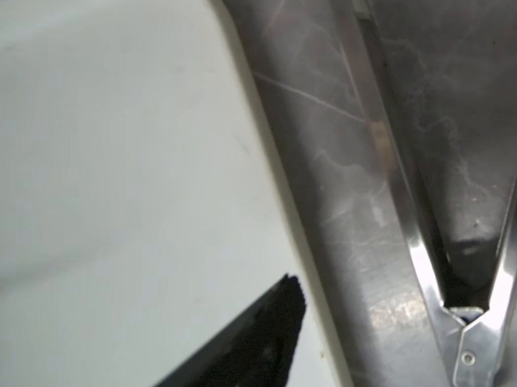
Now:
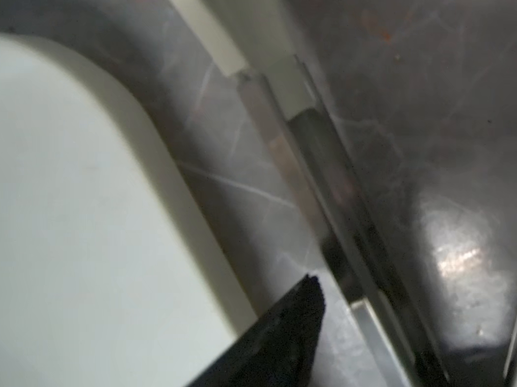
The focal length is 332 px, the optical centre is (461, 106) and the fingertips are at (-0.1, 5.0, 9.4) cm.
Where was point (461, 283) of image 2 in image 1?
[464, 179]
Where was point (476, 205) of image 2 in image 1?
[480, 112]
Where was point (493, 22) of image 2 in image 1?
out of view
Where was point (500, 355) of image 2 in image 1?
[492, 247]
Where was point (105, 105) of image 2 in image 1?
[214, 8]
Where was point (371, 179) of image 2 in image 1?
[400, 87]
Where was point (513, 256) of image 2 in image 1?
[507, 156]
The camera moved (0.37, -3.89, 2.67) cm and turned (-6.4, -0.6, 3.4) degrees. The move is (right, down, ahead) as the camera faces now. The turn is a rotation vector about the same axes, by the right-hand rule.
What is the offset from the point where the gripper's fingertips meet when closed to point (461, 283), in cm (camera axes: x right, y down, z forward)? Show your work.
In image 1: (464, 179)
Lens distortion: small
With the camera's turn undone = (464, 179) rotated by (6.4, 0.6, -3.4) degrees = (471, 141)
Disparity in y = 141 - 283 = -142 px
Pixels from centre = 141 - 106 = 35 px
Depth = (focal length × move down - pixels from centre × move ahead) / disparity = (332 × (-3.89) - 35 × 2.67) / (-142) = (-1291.48 - 93.45) / (-142) = -1384.93 / (-142) = 9.8 cm
Right of the camera ≈ 0.0 cm
Down from the camera ≈ 4.9 cm
Offset = (right, down, depth) - fingertips = (0.0, 4.9, 9.8) - (-0.1, 5.0, 9.4) = (0.1, -0.1, 0.4) cm
Would closing now pinch that exact spot? yes
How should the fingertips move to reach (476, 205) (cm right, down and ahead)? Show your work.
In image 1: (480, 112)
Lens distortion: small
With the camera's turn undone = (480, 112) rotated by (6.4, 0.6, -3.4) degrees = (483, 74)
Disparity in y = 74 - 205 = -131 px
Pixels from centre = 74 - 106 = -32 px
Depth = (focal length × move down - pixels from centre × move ahead) / disparity = (332 × (-3.89) - (-32) × 2.67) / (-131) = (-1291.48 - (-85.44)) / (-131) = -1206.04 / (-131) = 9.2 cm
Right of the camera = (x - centre x) × depth / focal length = (476 - 461) × 9.2 / 332 = 0.4 cm
Down from the camera = (y - centre y) × depth / focal length = (205 - 106) × 9.2 / 332 = 2.7 cm
Offset = (right, down, depth) - fingertips = (0.4, 2.7, 9.2) - (-0.1, 5.0, 9.4) = (0.5, -2.3, -0.2) cm
Would closing now pinch that exact spot? no
